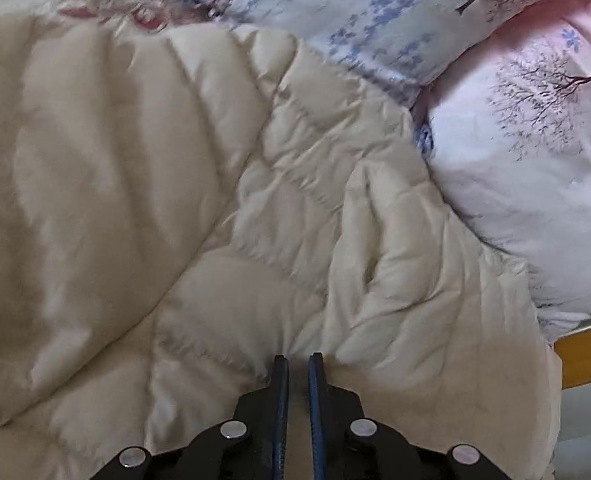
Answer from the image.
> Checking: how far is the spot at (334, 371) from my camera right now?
About 127 mm.
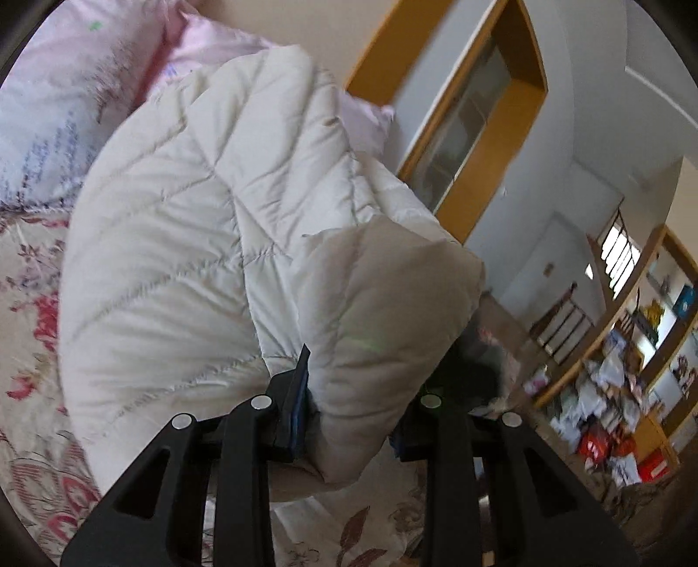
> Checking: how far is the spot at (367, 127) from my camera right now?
About 497 mm.
